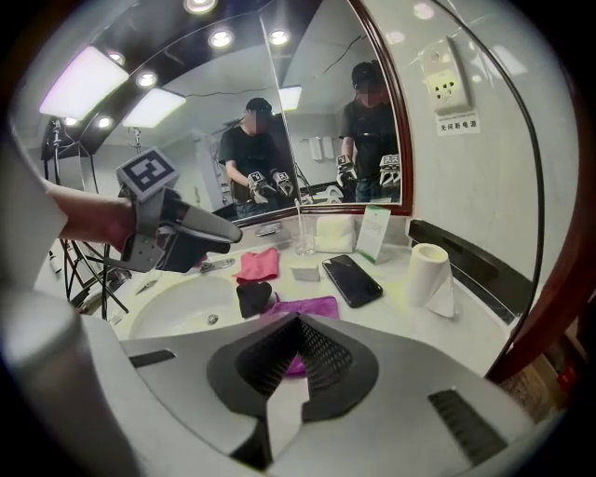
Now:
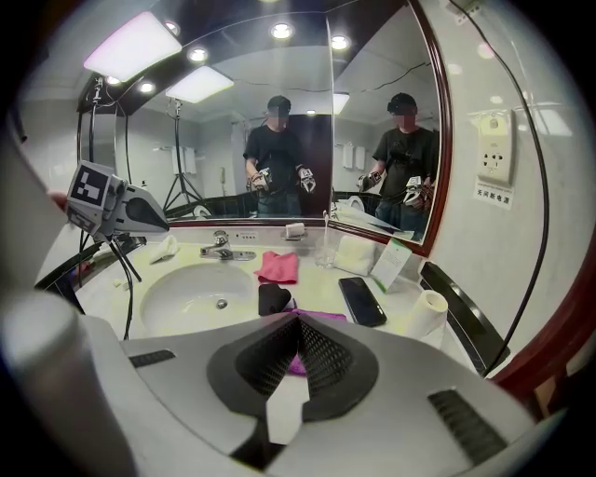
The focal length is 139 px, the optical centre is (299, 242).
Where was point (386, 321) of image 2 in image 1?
[382, 293]
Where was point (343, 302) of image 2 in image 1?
[330, 284]
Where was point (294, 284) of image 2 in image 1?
[275, 278]
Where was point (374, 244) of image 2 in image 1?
[352, 217]
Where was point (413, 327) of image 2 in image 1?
[414, 290]
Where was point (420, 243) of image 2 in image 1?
[399, 203]
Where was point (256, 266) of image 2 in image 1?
[235, 270]
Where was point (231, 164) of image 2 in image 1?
[202, 182]
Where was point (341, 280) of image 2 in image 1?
[325, 263]
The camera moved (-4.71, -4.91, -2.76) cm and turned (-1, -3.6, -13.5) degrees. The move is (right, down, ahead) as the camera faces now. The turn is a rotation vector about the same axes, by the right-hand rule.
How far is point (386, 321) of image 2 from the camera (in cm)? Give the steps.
Match in image 1: (382, 293)
Lens distortion: too large to triangulate
Depth by eye ~ 28.0 cm
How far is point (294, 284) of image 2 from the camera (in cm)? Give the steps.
Match in image 1: (275, 278)
Lens distortion: small
With the camera's turn undone = (275, 278) rotated by (1, 3.6, 13.5) degrees = (277, 270)
Disparity in x = 277 - 294 = -17 px
Pixels from centre = 277 - 299 = -22 px
Depth = (focal length * move right - pixels from centre * move ahead) / disparity = (139 * (-4.71) - (-22) * (-2.76)) / (-17) = (-654.69 - 60.72) / (-17) = -715.41 / (-17) = 42.1 cm
